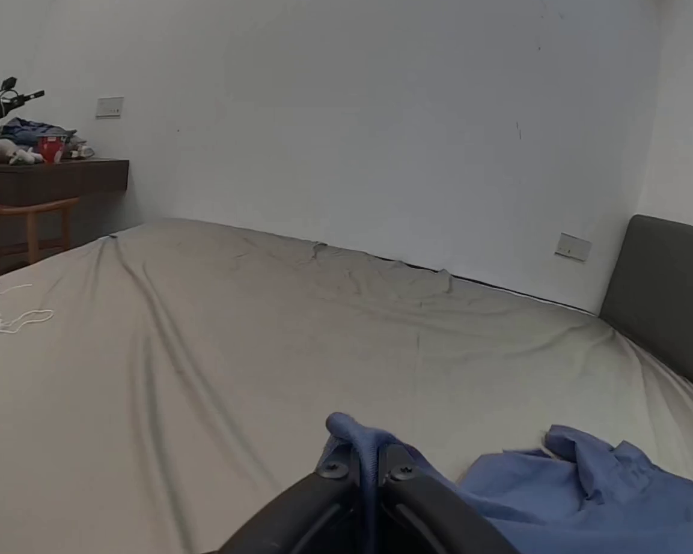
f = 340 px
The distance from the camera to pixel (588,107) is 106.9 centimeters.
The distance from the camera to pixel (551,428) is 43.3 centimeters.
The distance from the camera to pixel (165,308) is 60.7 centimeters.
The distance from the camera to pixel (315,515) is 6.5 centimeters.
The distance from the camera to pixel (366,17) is 108.0 centimeters.
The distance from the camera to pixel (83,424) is 29.8 centimeters.
